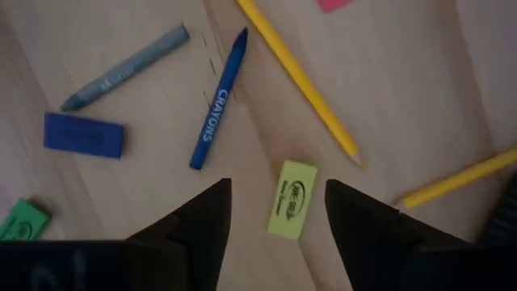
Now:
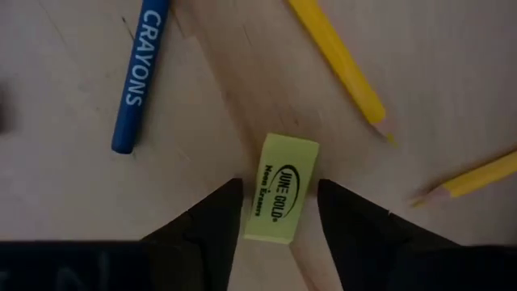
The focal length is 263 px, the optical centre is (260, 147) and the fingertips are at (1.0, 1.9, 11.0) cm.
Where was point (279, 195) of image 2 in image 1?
[291, 201]
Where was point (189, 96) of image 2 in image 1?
[238, 137]
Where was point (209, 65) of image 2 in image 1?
[251, 119]
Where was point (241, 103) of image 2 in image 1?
[269, 142]
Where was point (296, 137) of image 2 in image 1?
[303, 162]
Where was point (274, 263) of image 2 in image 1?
[286, 255]
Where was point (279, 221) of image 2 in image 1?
[291, 220]
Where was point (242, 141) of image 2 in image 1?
[269, 166]
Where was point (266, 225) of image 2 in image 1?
[283, 223]
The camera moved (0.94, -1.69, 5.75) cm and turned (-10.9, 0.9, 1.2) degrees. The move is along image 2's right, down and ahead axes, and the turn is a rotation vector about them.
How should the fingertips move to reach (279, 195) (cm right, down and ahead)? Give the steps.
In image 1: (291, 201)
Lens distortion: small
Corrected for the turn = (291, 201) rotated by (10.9, -0.9, -1.2) degrees = (287, 150)
Shift in y = 150 - 195 = -45 px
Pixels from centre = 150 - 147 = 3 px
Depth = (focal length * move down - pixels from centre * move ahead) / shift = (263 * (-1.69) - 3 * 5.75) / (-45) = (-444.47 - 17.25) / (-45) = -461.72 / (-45) = 10.3 cm
Right of the camera = (x - centre x) * depth / focal length = (279 - 260) * 10.3 / 263 = 0.7 cm
Down from the camera = (y - centre y) * depth / focal length = (195 - 147) * 10.3 / 263 = 1.9 cm
Offset = (right, down, depth) - fingertips = (0.7, 1.9, 10.3) - (1.0, 1.9, 11.0) = (-0.3, 0.0, -0.7) cm
Between the fingers? yes
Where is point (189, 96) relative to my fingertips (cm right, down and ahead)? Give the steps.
In image 1: (238, 137)
Lens distortion: small
Corrected for the turn = (238, 137) rotated by (10.9, -0.9, -1.2) degrees = (232, 86)
Shift in x = 232 - 189 = 43 px
Pixels from centre = 232 - 260 = -28 px
Depth = (focal length * move right - pixels from centre * move ahead) / shift = (263 * 0.94 - (-28) * 5.75) / 43 = (247.22 - (-161)) / 43 = 408.22 / 43 = 9.5 cm
Right of the camera = (x - centre x) * depth / focal length = (189 - 260) * 9.5 / 263 = -2.6 cm
Down from the camera = (y - centre y) * depth / focal length = (96 - 147) * 9.5 / 263 = -1.8 cm
Offset = (right, down, depth) - fingertips = (-2.6, -1.8, 9.5) - (1.0, 1.9, 11.0) = (-3.6, -3.7, -1.5) cm
Between the fingers? no
